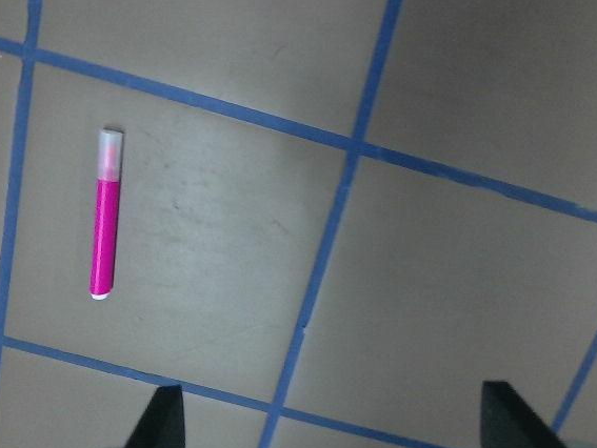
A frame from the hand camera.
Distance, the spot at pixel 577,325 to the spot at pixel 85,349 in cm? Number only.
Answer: 41.4
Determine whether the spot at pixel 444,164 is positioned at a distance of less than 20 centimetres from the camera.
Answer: nope
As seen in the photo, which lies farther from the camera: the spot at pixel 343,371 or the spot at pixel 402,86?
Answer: spot at pixel 343,371
